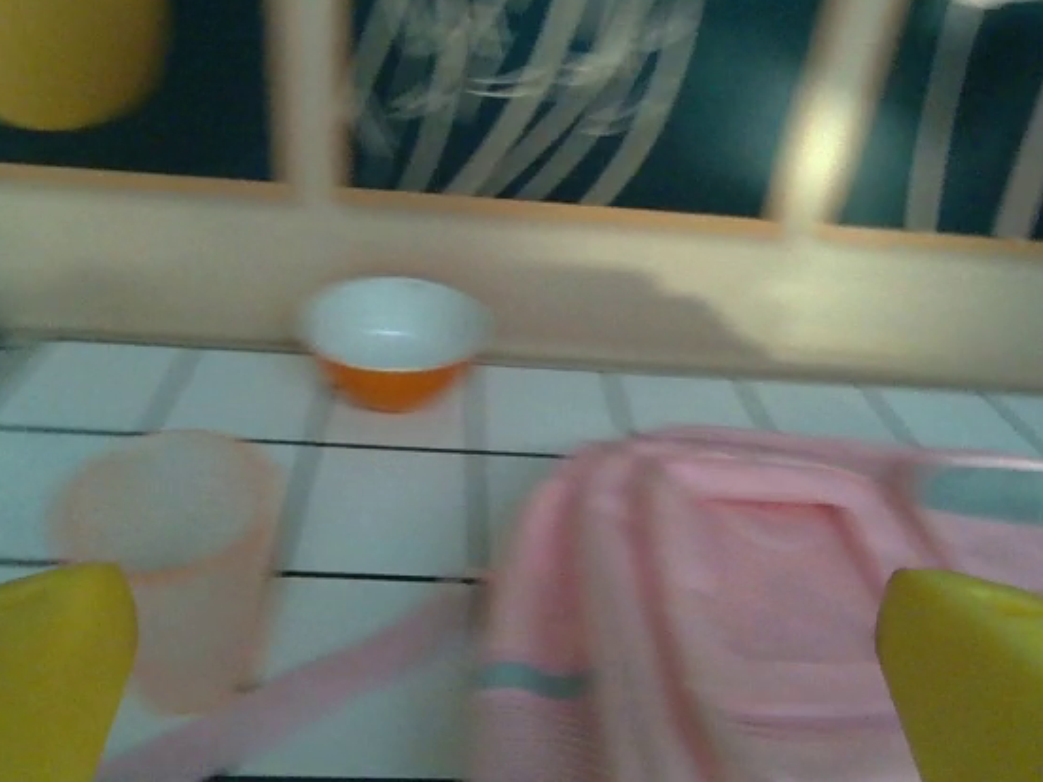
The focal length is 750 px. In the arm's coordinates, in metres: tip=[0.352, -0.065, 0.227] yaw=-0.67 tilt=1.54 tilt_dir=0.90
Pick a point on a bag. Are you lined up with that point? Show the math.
Bag: at (744, 612)
Spot straight below the gripper: below the image
Error right in the image ≈ 0.106 m
Error up in the image ≈ 0.129 m
Image right, in the arm's axes = (cos(yaw), sin(yaw)) = (cos(-0.67), sin(-0.67)) = (0.784, -0.621)
Image up, in the arm's axes = (-sin(yaw), cos(yaw)) = (0.621, 0.784)
Move = error right × image right + error up × image up = 0.106 × (0.784, -0.621) + 0.129 × (0.621, 0.784) = (0.163, 0.035) m
New position = tip + move = (0.352, -0.065) + (0.163, 0.035) = (0.515, -0.030) m
Distance to move = √(0.163² + 0.035²) = 0.167 m
Lined up (within 0.02 m)? 0.167 ≥ 0.02, so no
